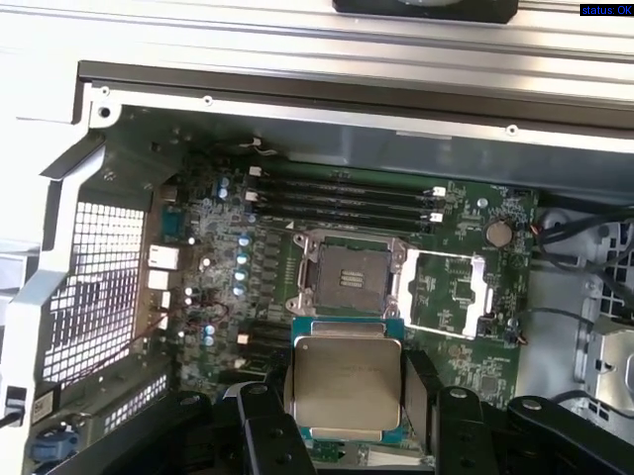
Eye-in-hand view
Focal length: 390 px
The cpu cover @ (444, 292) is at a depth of 12.6 in.
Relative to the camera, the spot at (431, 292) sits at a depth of 12.6 in.
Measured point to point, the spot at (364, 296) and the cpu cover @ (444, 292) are 2.6 in apart.
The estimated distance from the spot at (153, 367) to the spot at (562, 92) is 12.8 in.
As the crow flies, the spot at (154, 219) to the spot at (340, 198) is 5.9 in.
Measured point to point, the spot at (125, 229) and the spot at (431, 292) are 9.4 in apart.
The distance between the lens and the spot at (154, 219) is 12.2 in.
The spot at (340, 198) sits 12.7 in from the camera.
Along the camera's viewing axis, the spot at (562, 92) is 6.7 in out.
